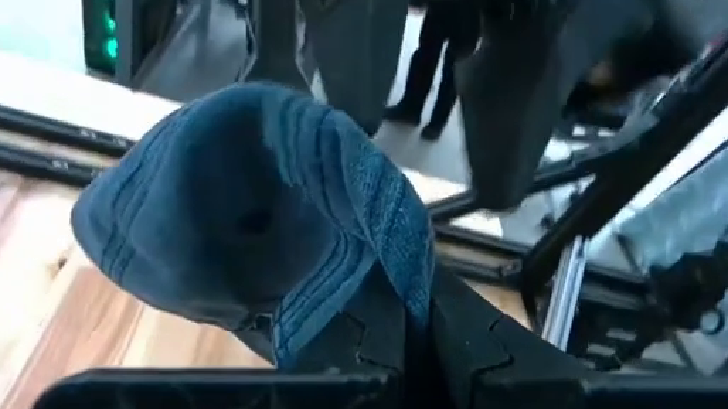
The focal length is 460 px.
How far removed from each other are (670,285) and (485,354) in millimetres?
696

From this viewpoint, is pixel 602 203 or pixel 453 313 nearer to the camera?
pixel 453 313

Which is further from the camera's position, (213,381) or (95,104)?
(95,104)

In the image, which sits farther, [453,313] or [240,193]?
[240,193]

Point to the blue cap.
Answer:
(336, 293)

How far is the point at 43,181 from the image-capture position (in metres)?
0.455

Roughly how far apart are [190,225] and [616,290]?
2.152 feet

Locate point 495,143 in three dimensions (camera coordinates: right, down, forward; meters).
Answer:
(0.038, -0.017, 0.131)

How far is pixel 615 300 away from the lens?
60.5 centimetres

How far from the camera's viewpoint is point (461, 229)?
0.585 m

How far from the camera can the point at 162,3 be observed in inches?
66.89

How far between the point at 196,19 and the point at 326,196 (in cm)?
246.3

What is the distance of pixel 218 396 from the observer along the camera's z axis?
3.5 cm

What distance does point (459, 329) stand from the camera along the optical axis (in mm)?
70

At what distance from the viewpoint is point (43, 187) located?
0.450 metres

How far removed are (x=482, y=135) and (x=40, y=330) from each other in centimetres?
38.3

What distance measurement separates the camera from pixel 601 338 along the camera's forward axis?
62.3 centimetres

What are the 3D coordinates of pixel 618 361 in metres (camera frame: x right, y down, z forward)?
(0.366, 0.227, 0.654)
